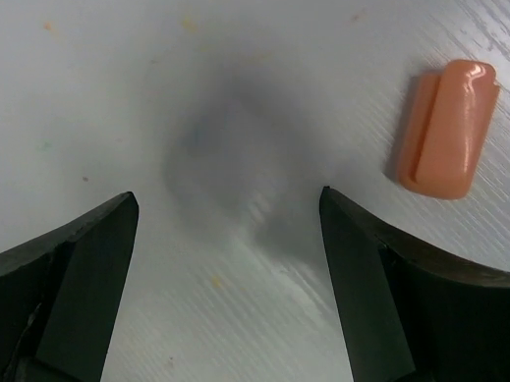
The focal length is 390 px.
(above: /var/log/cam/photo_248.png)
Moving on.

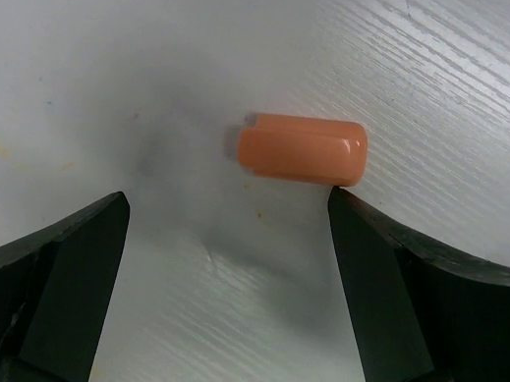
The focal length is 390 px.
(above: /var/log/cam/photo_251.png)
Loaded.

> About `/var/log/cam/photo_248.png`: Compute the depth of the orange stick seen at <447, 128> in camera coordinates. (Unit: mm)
124 mm.
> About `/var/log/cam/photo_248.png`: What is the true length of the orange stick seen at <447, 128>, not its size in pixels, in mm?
46 mm.
